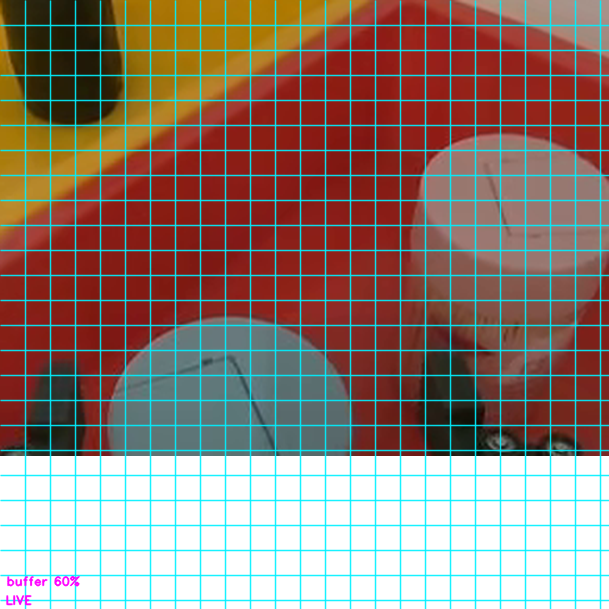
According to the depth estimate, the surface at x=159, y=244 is 0.262 meters from the camera.
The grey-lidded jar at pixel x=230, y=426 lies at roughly 0.168 meters from the camera.
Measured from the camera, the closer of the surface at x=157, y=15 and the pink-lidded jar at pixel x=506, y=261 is the pink-lidded jar at pixel x=506, y=261.
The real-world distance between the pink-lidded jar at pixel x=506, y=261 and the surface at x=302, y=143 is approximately 0.118 meters.
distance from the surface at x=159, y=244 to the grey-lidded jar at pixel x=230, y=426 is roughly 0.105 meters
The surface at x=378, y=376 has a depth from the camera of 0.273 meters.
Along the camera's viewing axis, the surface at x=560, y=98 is 0.290 meters out.
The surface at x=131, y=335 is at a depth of 0.272 meters.
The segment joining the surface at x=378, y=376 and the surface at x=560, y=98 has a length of 0.115 meters.
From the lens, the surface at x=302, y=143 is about 0.302 meters away.
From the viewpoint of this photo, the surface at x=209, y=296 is 0.292 meters away.
